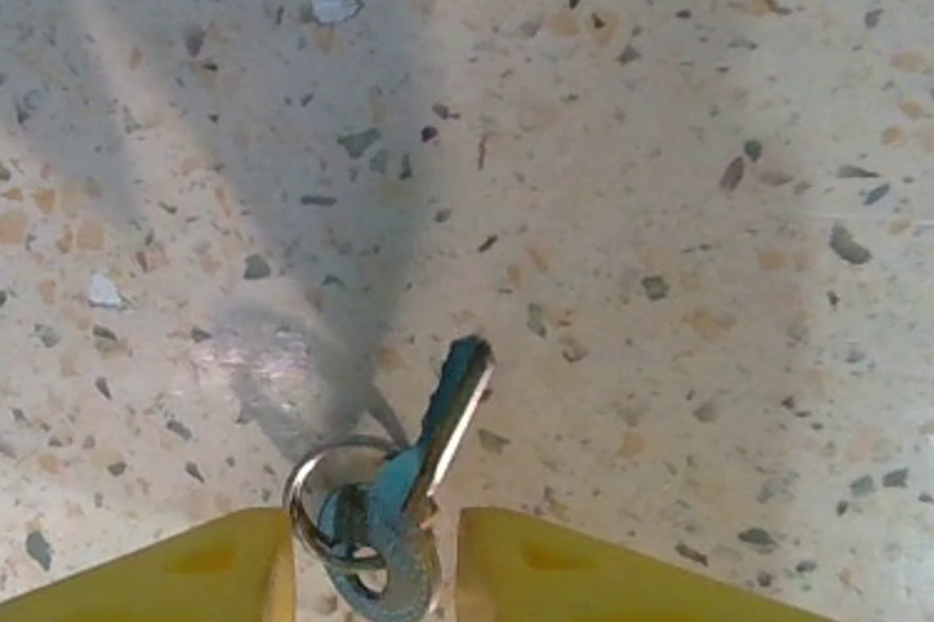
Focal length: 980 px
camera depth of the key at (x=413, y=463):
10.1 cm.
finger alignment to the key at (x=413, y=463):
Right 0.4 cm, up 0.3 cm.
